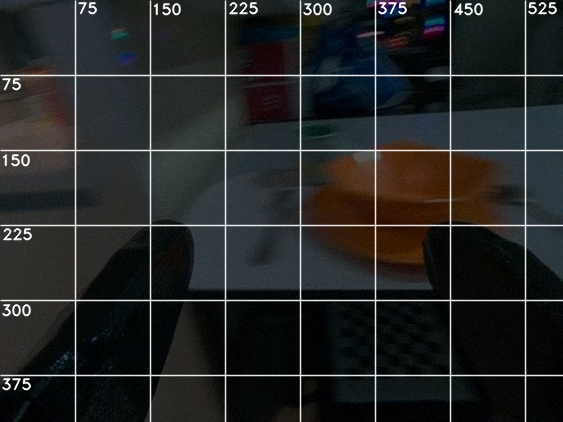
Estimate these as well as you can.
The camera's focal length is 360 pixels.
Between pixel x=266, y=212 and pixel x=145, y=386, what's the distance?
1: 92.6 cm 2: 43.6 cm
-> 2
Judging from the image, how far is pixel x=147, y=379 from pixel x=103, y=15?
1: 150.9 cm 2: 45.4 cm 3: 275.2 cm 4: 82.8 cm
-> 2
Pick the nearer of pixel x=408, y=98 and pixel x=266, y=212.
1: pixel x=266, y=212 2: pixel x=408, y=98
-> 1
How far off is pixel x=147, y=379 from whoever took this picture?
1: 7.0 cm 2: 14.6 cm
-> 1
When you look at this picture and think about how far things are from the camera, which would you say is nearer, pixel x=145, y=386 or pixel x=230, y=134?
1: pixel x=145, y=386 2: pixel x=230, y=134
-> 1
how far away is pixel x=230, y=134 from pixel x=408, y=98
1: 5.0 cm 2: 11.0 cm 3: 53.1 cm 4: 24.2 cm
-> 3
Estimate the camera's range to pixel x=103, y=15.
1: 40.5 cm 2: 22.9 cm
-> 1
